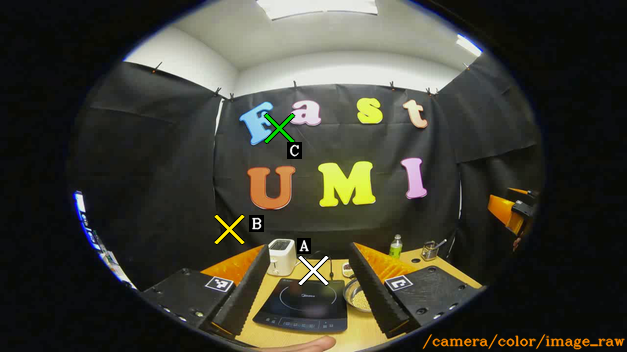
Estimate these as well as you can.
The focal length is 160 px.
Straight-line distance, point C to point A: 96cm.
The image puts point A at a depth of 64cm.
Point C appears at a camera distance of 95cm.
